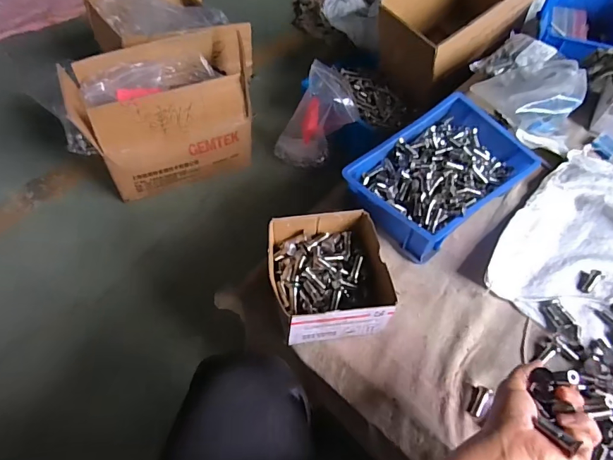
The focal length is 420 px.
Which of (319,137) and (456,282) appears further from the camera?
(319,137)

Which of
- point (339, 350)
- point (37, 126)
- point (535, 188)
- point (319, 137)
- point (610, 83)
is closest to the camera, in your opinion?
point (339, 350)

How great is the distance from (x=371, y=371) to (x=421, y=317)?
10.4 cm

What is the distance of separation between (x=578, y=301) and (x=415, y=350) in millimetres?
253

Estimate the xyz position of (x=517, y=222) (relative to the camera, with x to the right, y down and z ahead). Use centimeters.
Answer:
(33.4, -1.2, 67.5)

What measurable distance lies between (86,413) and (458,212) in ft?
2.54

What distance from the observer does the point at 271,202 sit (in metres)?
1.15

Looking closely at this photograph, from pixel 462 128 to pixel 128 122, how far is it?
0.68 m

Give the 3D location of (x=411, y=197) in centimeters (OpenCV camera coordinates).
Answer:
(15.1, -4.6, 61.1)

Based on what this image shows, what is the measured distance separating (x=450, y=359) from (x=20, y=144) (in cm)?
131.9

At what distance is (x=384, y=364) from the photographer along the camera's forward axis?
537mm

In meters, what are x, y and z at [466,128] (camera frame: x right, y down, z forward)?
(0.260, -0.166, 0.692)

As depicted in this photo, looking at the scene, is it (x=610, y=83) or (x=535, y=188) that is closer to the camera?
(x=535, y=188)

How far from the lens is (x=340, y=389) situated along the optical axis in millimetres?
526

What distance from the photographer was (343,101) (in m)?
0.96

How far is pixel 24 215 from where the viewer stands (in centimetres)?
104.2

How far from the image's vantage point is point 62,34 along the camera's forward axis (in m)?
1.56

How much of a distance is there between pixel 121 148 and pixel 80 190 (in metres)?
0.26

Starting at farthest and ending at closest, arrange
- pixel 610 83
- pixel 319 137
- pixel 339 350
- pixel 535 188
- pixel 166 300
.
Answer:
pixel 319 137 → pixel 166 300 → pixel 610 83 → pixel 535 188 → pixel 339 350

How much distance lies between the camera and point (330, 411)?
2.237ft

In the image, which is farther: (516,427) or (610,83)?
(610,83)

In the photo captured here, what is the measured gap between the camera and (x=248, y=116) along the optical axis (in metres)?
1.03

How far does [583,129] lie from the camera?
31.98 inches
